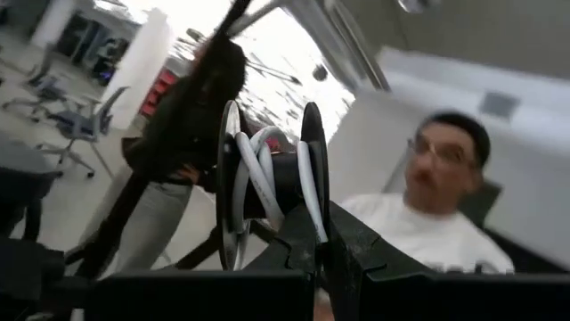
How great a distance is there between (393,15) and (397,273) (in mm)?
3184

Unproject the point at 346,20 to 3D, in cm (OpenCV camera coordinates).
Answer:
(50.9, -120.2, 243.0)

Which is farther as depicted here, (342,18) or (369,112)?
(369,112)

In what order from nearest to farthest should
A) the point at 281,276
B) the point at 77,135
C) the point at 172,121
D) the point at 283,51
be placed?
1. the point at 281,276
2. the point at 172,121
3. the point at 77,135
4. the point at 283,51

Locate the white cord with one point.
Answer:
(260, 171)

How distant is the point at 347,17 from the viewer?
94.52 inches

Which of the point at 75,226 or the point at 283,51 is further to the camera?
the point at 283,51

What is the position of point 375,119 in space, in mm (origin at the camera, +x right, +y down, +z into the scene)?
(978, -473, 3180)

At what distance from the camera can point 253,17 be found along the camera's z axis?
25.68 inches

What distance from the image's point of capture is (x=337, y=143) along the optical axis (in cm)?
337.5

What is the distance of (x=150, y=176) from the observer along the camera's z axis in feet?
2.322

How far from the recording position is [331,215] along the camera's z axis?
89 millimetres

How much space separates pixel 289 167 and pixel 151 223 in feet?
4.368

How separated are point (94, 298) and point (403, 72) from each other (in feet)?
11.507

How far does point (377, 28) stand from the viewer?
9.091ft

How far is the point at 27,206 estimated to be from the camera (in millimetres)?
191

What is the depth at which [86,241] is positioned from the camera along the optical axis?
2.284ft

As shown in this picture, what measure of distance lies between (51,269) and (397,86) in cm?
338.0
